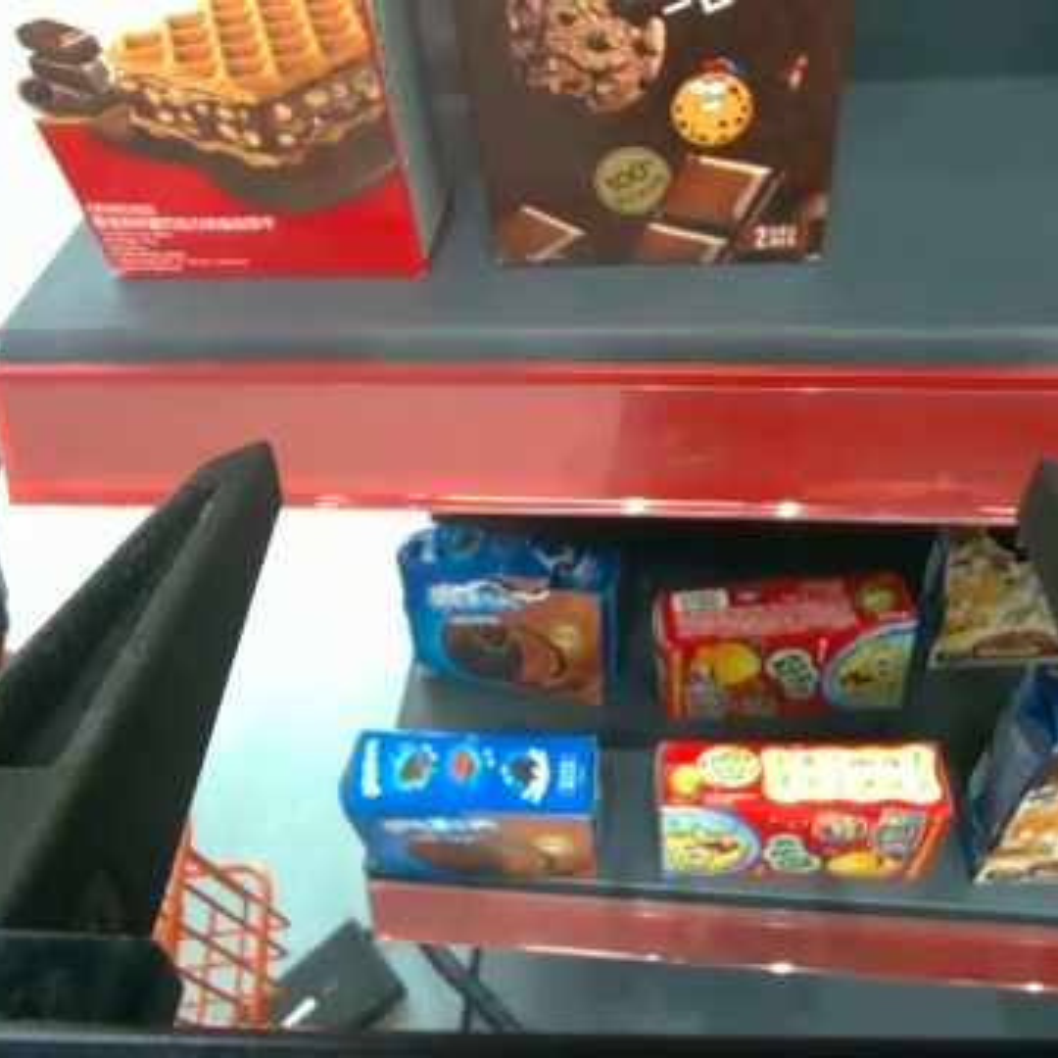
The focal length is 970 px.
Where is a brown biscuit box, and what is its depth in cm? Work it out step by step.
Pixel: (653, 104)
Endpoints: (477, 132), (836, 132)
Span in the image = 836 - 477 = 359 px
Real span: about 8.8 cm
Distance from the camera = focal length * real span / span in the image = 970 * 8.8 / 359 = 23.8 cm
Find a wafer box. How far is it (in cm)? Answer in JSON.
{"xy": [230, 113], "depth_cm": 24.2}
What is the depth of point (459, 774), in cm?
52.6
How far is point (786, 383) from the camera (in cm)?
23.6
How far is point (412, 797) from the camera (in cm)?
52.2
